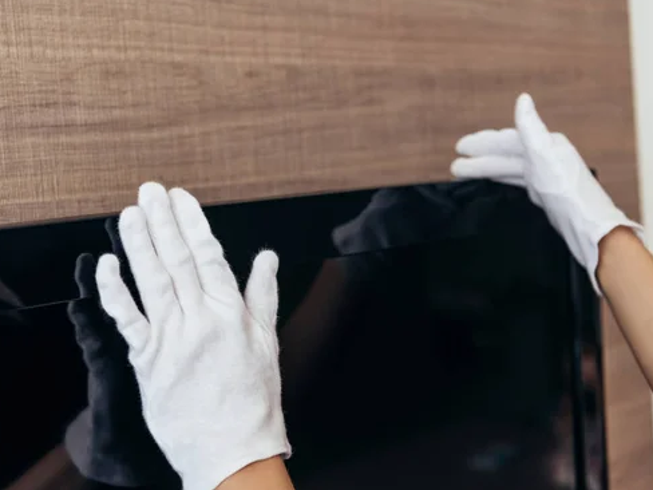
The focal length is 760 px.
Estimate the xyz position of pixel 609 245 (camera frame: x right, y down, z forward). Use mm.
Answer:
(304, 1, 828)

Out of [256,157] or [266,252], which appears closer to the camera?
[266,252]

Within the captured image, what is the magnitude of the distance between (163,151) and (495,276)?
36cm

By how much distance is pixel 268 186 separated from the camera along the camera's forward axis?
0.83 meters

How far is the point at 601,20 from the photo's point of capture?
1.18m

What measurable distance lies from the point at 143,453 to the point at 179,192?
8.0 inches

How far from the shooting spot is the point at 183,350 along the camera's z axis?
1.87 feet

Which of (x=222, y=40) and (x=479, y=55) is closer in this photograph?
(x=222, y=40)

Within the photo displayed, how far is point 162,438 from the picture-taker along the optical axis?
58 centimetres

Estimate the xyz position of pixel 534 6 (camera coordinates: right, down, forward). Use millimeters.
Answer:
(295, -339, 1087)

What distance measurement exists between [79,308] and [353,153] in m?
0.44

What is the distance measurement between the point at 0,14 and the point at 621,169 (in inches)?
37.4

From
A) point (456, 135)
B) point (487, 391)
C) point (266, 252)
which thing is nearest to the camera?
point (266, 252)

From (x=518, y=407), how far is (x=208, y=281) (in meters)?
0.40

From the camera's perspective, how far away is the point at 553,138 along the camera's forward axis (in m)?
0.83

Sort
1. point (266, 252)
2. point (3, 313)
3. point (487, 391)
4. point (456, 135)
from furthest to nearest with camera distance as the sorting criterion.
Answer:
point (456, 135), point (487, 391), point (266, 252), point (3, 313)

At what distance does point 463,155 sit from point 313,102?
24 cm

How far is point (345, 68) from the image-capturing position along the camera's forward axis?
89 cm

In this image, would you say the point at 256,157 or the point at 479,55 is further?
the point at 479,55

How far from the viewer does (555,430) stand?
851 mm

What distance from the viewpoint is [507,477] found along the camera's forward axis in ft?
2.67

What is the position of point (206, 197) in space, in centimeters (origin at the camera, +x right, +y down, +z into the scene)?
(-12, -5, 79)

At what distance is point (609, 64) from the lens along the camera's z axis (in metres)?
1.20
